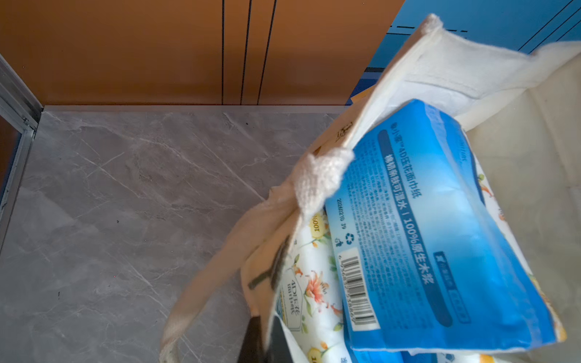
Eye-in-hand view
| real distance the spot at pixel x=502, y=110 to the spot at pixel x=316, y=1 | 11 inches. |
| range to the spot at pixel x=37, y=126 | 15 inches. |
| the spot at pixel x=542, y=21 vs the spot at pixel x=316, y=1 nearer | The spot at pixel x=316, y=1. |
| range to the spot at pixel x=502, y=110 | 8 inches. |
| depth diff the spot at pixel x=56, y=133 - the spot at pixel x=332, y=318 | 8 inches. |
